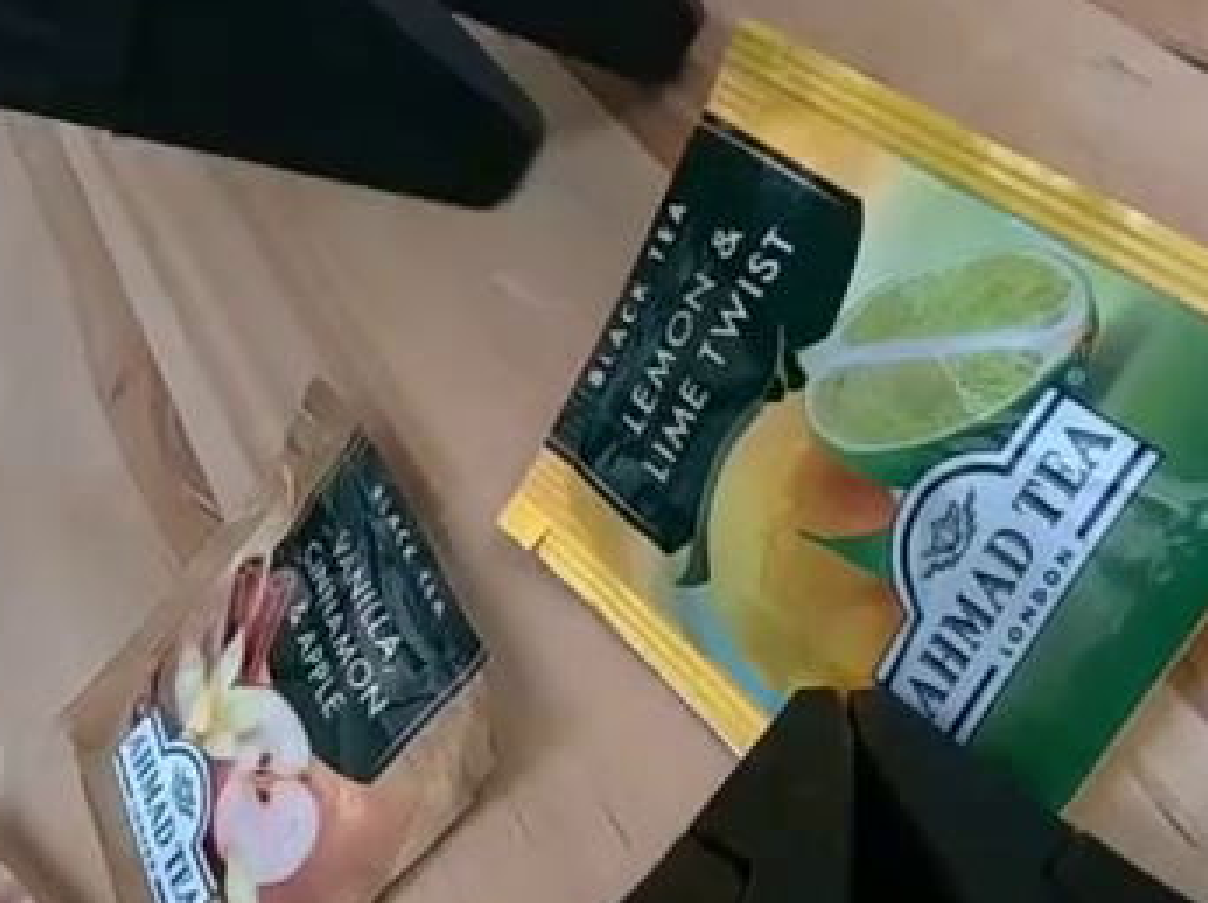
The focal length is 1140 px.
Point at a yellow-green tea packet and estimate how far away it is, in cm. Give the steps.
Position in the image: (954, 425)
Opposite edges: (824, 685), (1073, 187)
Size in pixels = sqrt((1073 - 824)**2 + (685 - 187)**2) = 557 px
Actual size ~ 4.5 cm
Depth = focal length * actual size / size in pixels = 1140 * 4.5 / 557 = 9.2 cm
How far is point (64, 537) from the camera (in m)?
0.171
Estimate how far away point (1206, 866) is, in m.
0.080
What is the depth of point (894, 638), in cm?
9.3
